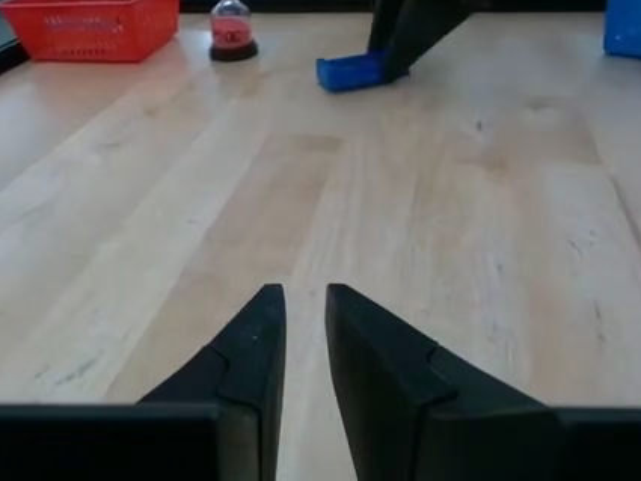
The red basket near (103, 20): lateral and vertical shift needed to align the TCP (mm)? Answer: 148 millimetres left and 71 millimetres up, then it's aligned.
What forward advance puts the fingertips level with the red basket (mm)? Answer: 373 millimetres forward.
